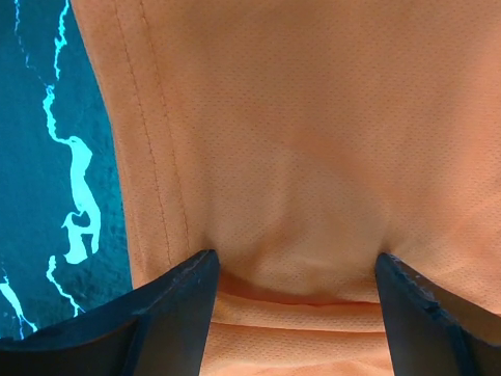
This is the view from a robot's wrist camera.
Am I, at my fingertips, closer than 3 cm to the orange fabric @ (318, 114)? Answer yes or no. no
